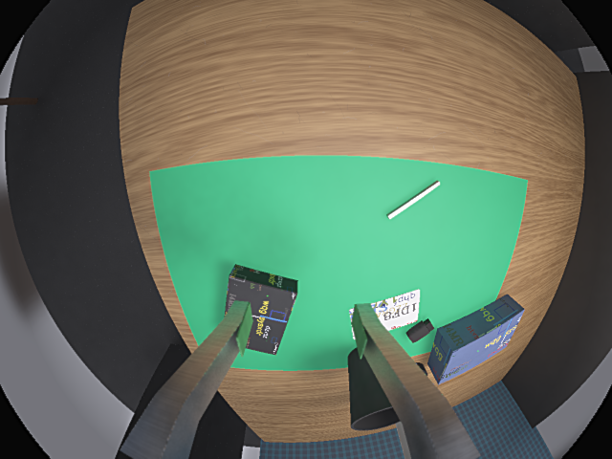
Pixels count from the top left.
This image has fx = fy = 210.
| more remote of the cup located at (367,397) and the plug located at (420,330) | the plug |
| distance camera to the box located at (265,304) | 19 cm |
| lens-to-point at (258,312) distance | 19 cm |
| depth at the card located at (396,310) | 22 cm |
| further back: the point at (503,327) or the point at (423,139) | the point at (503,327) |
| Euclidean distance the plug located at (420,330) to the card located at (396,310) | 5 cm |
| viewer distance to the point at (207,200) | 18 cm |
